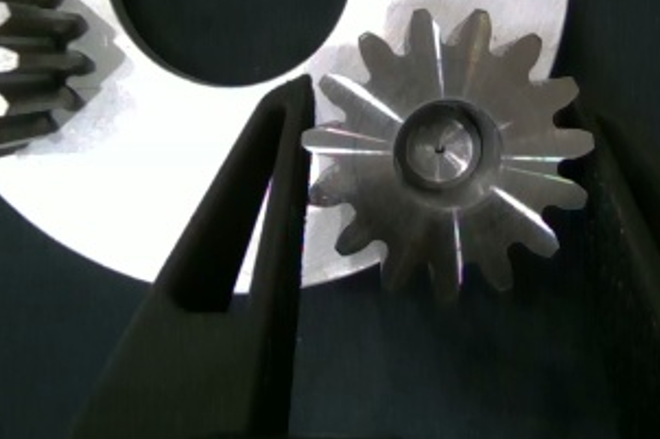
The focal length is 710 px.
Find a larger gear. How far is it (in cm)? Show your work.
Location: (446, 149)
Edges: (442, 298), (451, 34)
Size in the image = √((451 − 442)² + (298 − 34)²) = 264 px
Actual size ≈ 3.9 cm
Distance = focal length × actual size / size in the image = 710 × 3.9 / 264 = 10.5 cm
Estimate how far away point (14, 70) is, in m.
0.12
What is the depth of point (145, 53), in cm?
14.7
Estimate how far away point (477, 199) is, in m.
0.10
